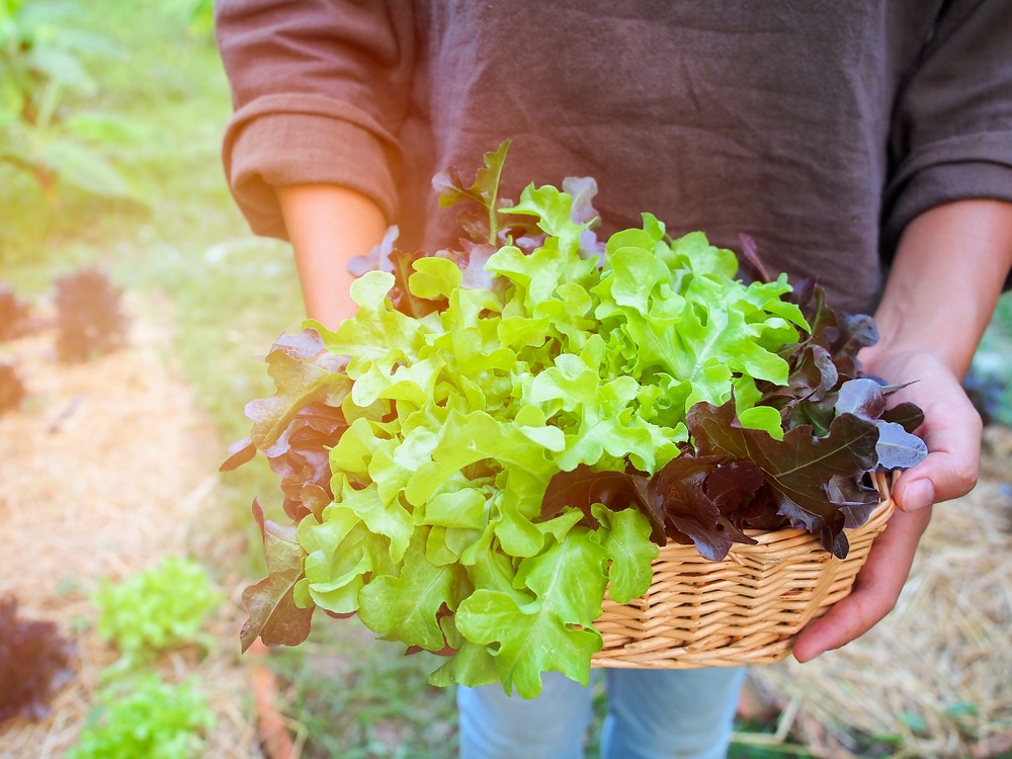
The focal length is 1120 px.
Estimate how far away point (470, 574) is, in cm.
63.6
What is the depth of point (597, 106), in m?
0.754
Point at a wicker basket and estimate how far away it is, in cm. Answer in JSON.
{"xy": [735, 599], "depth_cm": 67.3}
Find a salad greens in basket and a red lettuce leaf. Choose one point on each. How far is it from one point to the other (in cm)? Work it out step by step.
Salad greens in basket: pixel (552, 431), depth ~ 59.3 cm
Red lettuce leaf: pixel (795, 465), depth ~ 63.0 cm
Offset across the image ~ 14.1 cm
Depth offset = 63.0 - 59.3 = 3.7 cm
Distance = sqrt(offset across the image**2 + depth offset**2) = sqrt(14.1**2 + 3.7**2) = 14.6 cm
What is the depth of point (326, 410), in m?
0.680
